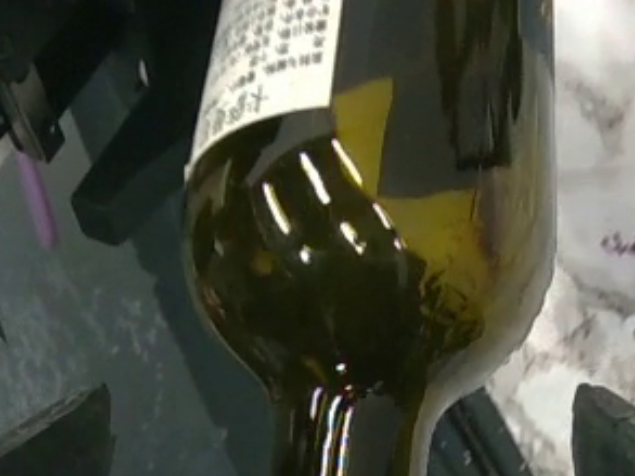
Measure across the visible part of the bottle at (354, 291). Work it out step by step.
True size ≈ 6.6 cm
Edge pixels: (193, 291), (545, 291)
Apparent size = 545 - 193 = 352 px
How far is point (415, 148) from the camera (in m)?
0.145
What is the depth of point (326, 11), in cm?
15.2
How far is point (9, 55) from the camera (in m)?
0.178
